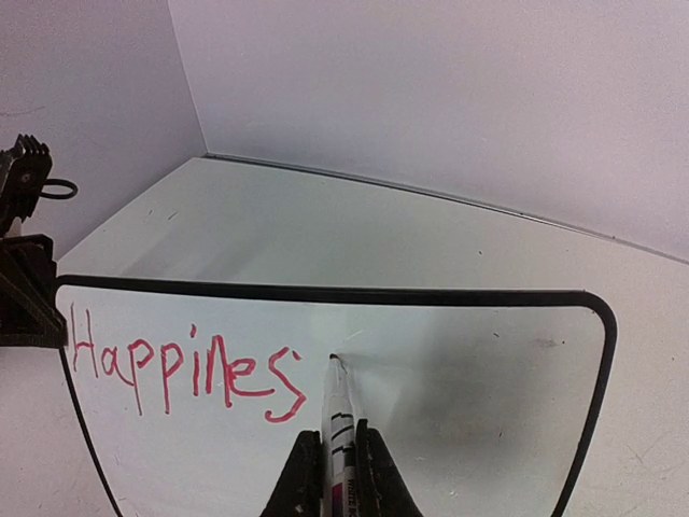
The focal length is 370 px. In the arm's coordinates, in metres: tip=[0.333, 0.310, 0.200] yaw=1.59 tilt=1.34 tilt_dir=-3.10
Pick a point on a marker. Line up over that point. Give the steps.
Marker: at (338, 415)
Going straight down, the gripper lands: below the picture
Offset right in the picture ≈ -0.002 m
Offset up in the picture ≈ 0.009 m
Picture right, in the arm's axes = (cos(yaw), sin(yaw)) = (cos(1.59), sin(1.59)) = (-0.019, 1.000)
Picture up, in the arm's axes = (-sin(yaw), cos(yaw)) = (-1.000, -0.019)
Move = offset right · picture right + offset up · picture up = -0.002 · (-0.019, 1.000) + 0.009 · (-1.000, -0.019) = (-0.009, -0.002) m
New position = tip + move = (0.333, 0.310) + (-0.009, -0.002) = (0.324, 0.308) m
Distance to move = √((-0.009)² + (-0.002)²) = 0.009 m
Lined up to begin with (within 0.02 m)? 0.009 < 0.02, so yes
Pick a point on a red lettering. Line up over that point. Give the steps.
Red lettering: at (278, 354)
Going straight down, the gripper lands: below the picture
Offset right in the picture ≈ -0.030 m
Offset up in the picture ≈ 0.051 m
Picture right, in the arm's axes = (cos(yaw), sin(yaw)) = (cos(1.59), sin(1.59)) = (-0.019, 1.000)
Picture up, in the arm's axes = (-sin(yaw), cos(yaw)) = (-1.000, -0.019)
Move = offset right · picture right + offset up · picture up = -0.030 · (-0.019, 1.000) + 0.051 · (-1.000, -0.019) = (-0.050, -0.031) m
New position = tip + move = (0.333, 0.310) + (-0.050, -0.031) = (0.283, 0.279) m
Distance to move = √((-0.050)² + (-0.031)²) = 0.059 m
Lined up to begin with (within 0.02 m)? 0.059 ≥ 0.02, so no
